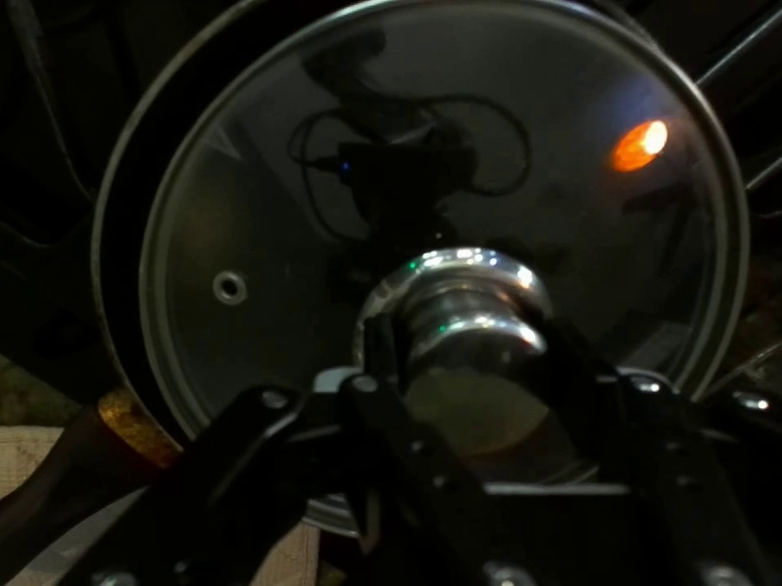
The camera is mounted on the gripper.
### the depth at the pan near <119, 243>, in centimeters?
About 17.9 centimeters.

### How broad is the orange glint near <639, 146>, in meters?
I'd estimate 0.012 meters.

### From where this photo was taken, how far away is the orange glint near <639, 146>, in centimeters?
Maybe 17.7 centimeters.

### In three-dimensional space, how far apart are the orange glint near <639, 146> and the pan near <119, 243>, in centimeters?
It comes to 15.8 centimeters.

